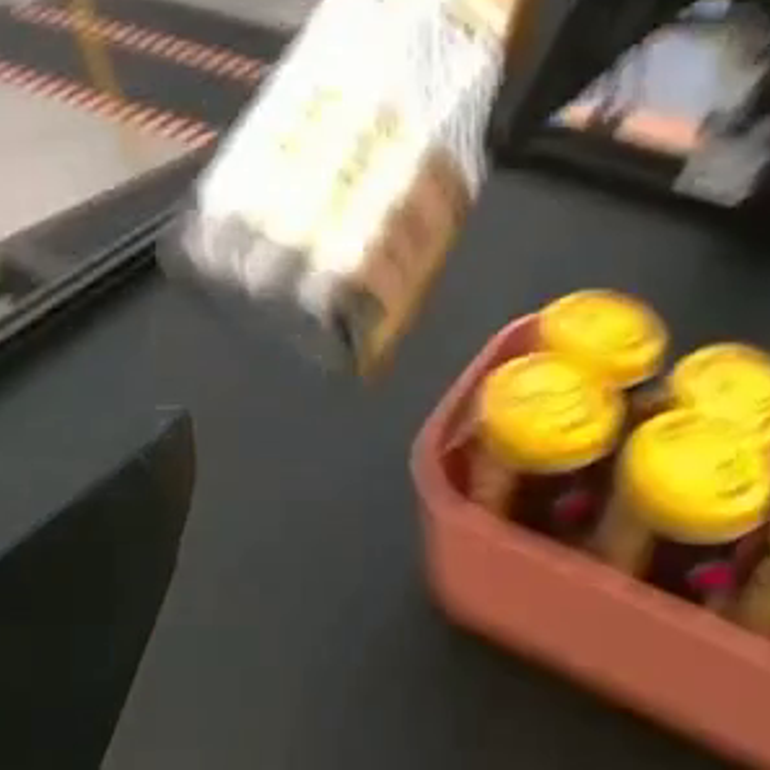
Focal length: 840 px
<question>I'm wondering whether the lid at <550, 410> is less wide than 90 mm.
Options: Yes | No</question>
<answer>Yes</answer>
<question>Say the depth of the lid at <550, 410>.
Options: 143 mm | 662 mm | 1425 mm | 307 mm</question>
<answer>307 mm</answer>
